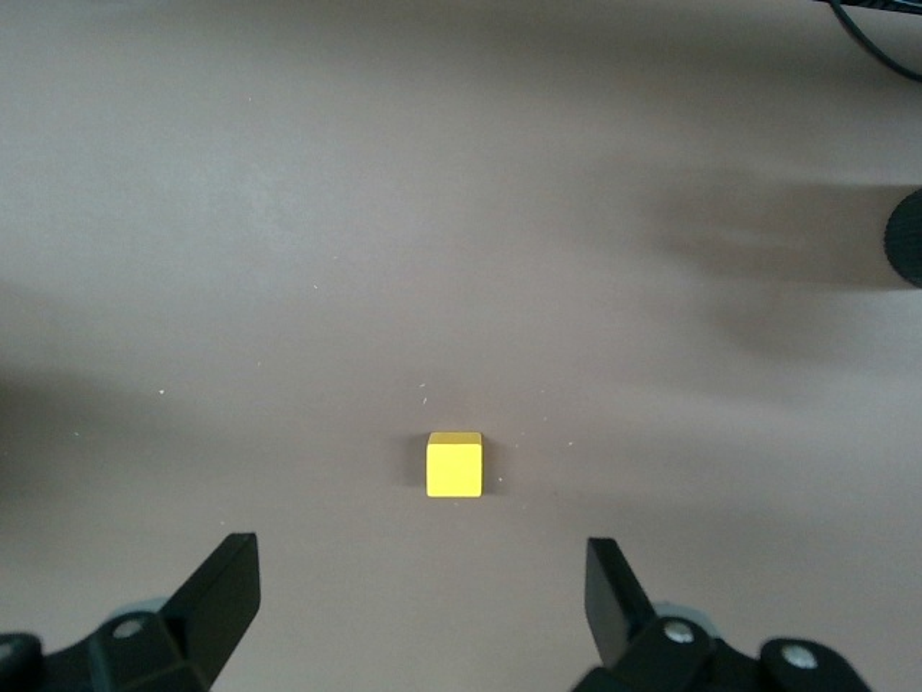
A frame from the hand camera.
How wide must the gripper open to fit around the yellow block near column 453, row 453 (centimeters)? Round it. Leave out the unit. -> 5
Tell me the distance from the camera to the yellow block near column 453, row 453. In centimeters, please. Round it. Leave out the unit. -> 50
